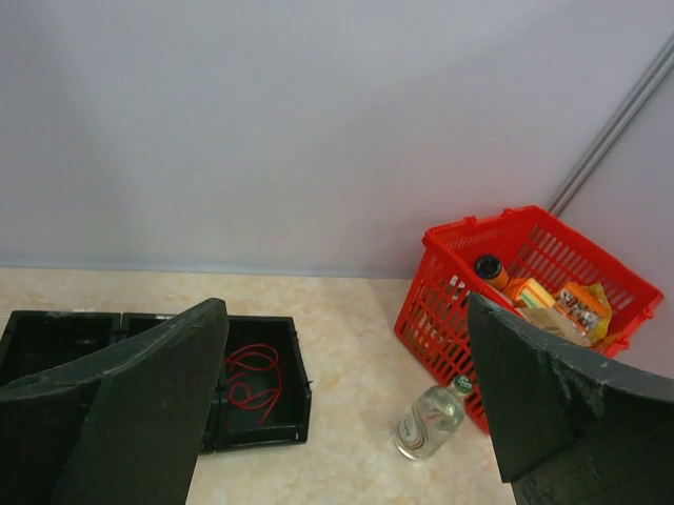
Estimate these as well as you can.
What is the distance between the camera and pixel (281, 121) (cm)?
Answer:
64.4 cm
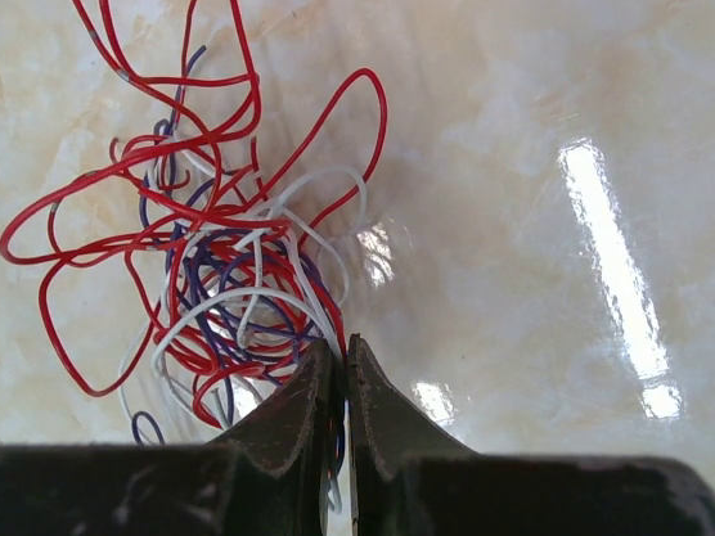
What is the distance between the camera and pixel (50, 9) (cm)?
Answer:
20.5 cm
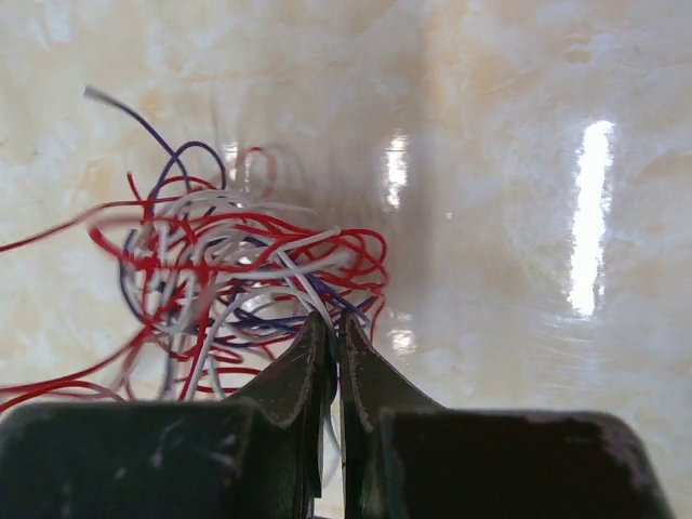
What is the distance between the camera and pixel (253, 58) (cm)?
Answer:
16.6 cm
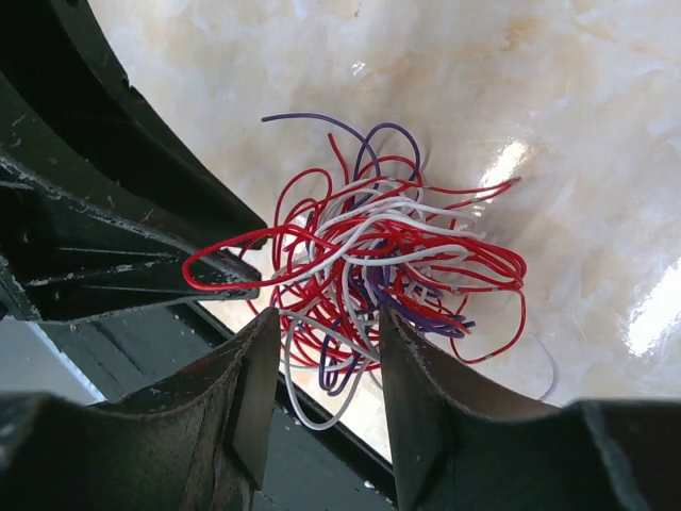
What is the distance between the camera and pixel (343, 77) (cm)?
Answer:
20.1 cm
